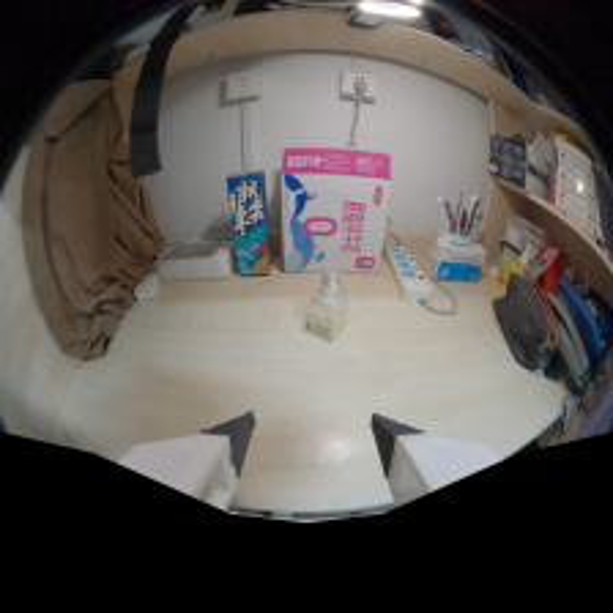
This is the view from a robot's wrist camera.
**Question:** Is a blue carton visible? (yes/no)
**Answer:** yes

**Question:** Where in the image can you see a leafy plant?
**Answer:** I'd need a view that shows the leafy plant, and this one doesn't.

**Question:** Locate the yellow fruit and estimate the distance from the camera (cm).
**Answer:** I can't tell, because I don't see any yellow fruit.

**Question:** distance from camera to the power strip?
**Answer:** approximately 51.1 cm

**Question:** how far between the point at (411, 343) and the light wooden desk at (206, 370)
**Answer:** approximately 33.2 cm

**Question:** Locate a pen holder with one point.
**Answer:** (461, 228)

